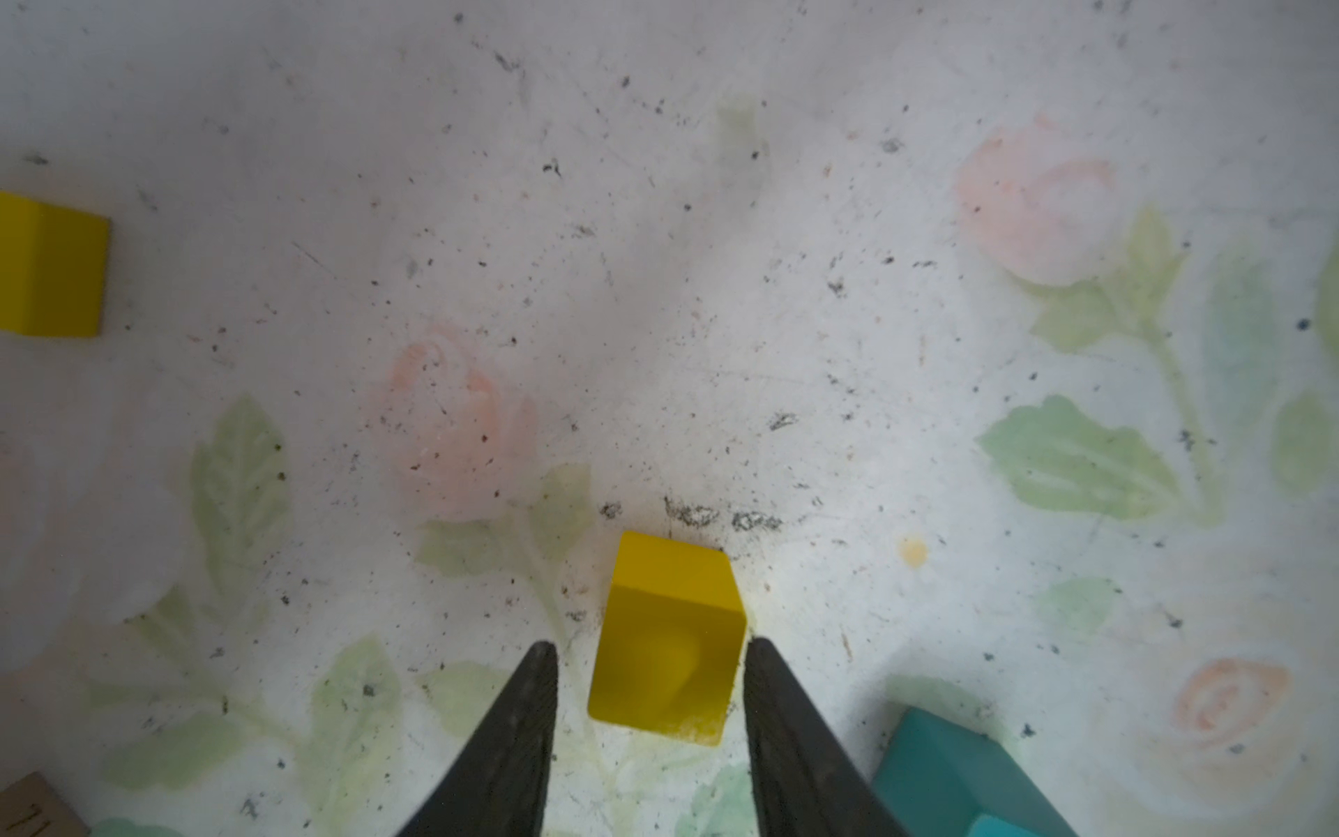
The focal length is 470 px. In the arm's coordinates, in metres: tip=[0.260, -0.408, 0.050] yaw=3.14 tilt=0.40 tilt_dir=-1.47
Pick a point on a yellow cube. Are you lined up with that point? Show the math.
Yellow cube: pixel (671, 635)
Spot straight below the gripper: (649, 660)
Gap right in the image ≈ 0.005 m
Gap up in the image ≈ 0.005 m
Image right, in the arm's axes = (cos(yaw), sin(yaw)) = (cos(3.14), sin(3.14)) = (-1.000, 0.002)
Image up, in the arm's axes = (-sin(yaw), cos(yaw)) = (-0.002, -1.000)
Move = gap right × image right + gap up × image up = 0.005 × (-1.000, 0.002) + 0.005 × (-0.002, -1.000) = (-0.005, -0.005) m
Goal = tip + move = (0.260, -0.408) + (-0.005, -0.005) = (0.255, -0.413) m
Distance to move = √((-0.005)² + (-0.005)²) = 0.007 m
Lined up (within 0.02 m)? 0.007 < 0.02, so yes
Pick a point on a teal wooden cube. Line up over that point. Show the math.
Teal wooden cube: pixel (950, 782)
Spot straight below the gripper: (649, 660)
Gap right in the image ≈ 0.071 m
Gap up in the image ≈ -0.035 m
Image right, in the arm's axes = (cos(yaw), sin(yaw)) = (cos(3.14), sin(3.14)) = (-1.000, 0.002)
Image up, in the arm's axes = (-sin(yaw), cos(yaw)) = (-0.002, -1.000)
Move = gap right × image right + gap up × image up = 0.071 × (-1.000, 0.002) + (-0.035) × (-0.002, -1.000) = (-0.071, 0.035) m
Goal = tip + move = (0.260, -0.408) + (-0.071, 0.035) = (0.189, -0.373) m
Distance to move = √((-0.071)² + 0.035²) = 0.079 m
Lined up before the move (within 0.02 m)? 0.079 ≥ 0.02, so no
